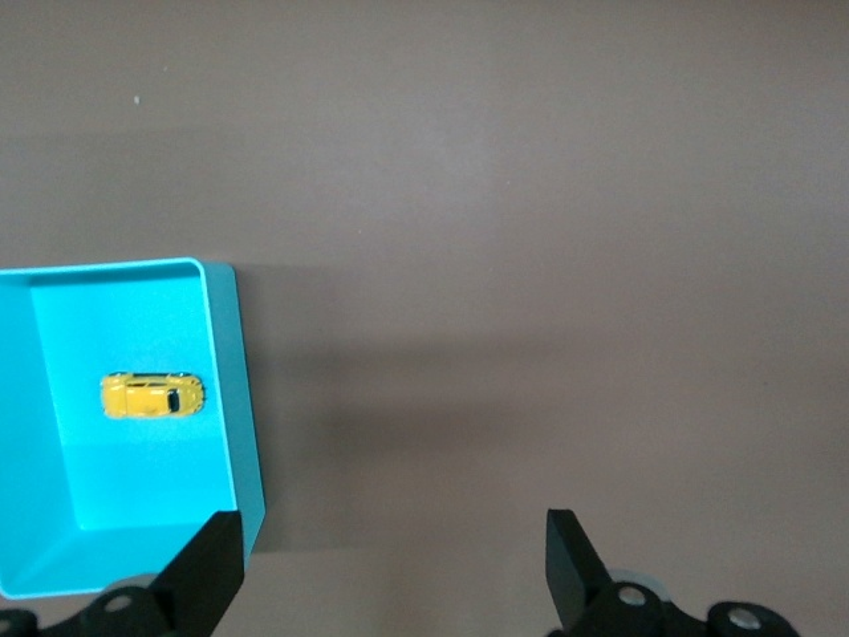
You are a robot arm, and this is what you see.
Q1. Relative to the car near 153,394, where is the bin near 226,385 along the camera's left/right, up/down and forward/back axes? Give it in millimeters. Use signs: + is left and up and forward. Answer in JSON.
A1. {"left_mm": -100, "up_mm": 17, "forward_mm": -54}

Q2. Is the car thinner than 90 millimetres in width? Answer in JSON.
A2. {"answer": true}

